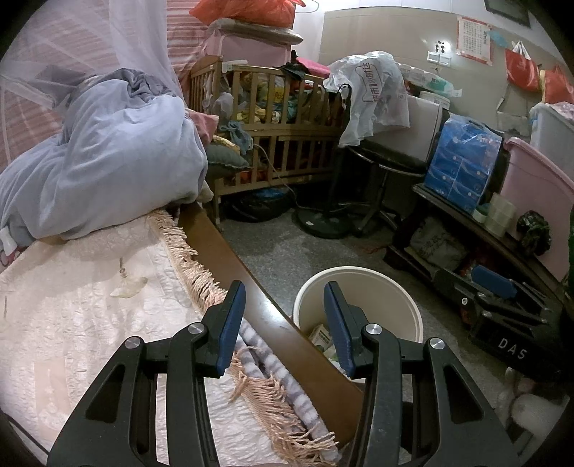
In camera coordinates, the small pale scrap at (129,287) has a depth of 255 millimetres.
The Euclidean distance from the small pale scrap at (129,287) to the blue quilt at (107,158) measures 205 millimetres.
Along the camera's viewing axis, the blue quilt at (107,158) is 250 millimetres out.
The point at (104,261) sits 286 millimetres from the camera.
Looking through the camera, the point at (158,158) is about 303 millimetres away.
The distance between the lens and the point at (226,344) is 78 millimetres.
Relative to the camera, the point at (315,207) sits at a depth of 1325 millimetres.
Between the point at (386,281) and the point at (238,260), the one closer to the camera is the point at (238,260).
